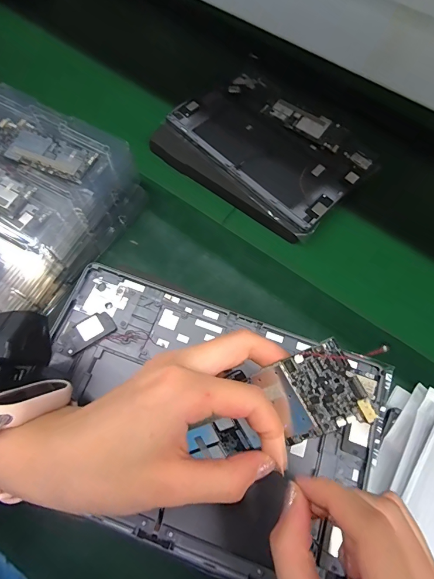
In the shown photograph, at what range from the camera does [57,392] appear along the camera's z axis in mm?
189

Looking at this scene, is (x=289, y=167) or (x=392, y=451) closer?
(x=392, y=451)

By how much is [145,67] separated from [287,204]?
62.9cm

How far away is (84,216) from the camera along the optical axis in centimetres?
35.4

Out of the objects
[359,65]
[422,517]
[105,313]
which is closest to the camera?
[105,313]

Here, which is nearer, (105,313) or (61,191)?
(105,313)

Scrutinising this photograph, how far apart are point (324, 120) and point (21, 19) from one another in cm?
63.9

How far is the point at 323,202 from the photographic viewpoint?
432 millimetres

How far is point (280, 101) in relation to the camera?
49.1 cm

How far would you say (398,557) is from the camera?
133 millimetres

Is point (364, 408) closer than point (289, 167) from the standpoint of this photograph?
Yes

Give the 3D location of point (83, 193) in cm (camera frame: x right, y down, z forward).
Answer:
(-14.0, -10.0, 35.4)

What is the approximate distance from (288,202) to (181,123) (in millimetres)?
189

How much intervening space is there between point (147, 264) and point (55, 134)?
18.5cm

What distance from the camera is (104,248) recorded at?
39.9cm

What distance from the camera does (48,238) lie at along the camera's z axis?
1.105 ft

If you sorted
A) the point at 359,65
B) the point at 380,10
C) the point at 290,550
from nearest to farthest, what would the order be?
the point at 290,550 < the point at 380,10 < the point at 359,65

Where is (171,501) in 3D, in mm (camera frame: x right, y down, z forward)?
(-20, 91, 144)

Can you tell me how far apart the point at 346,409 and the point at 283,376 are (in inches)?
1.36

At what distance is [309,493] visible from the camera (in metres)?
0.16

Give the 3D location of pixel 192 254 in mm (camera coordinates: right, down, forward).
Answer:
(-30, -43, 413)

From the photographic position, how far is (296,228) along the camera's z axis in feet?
1.37

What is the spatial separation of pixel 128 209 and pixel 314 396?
328 mm
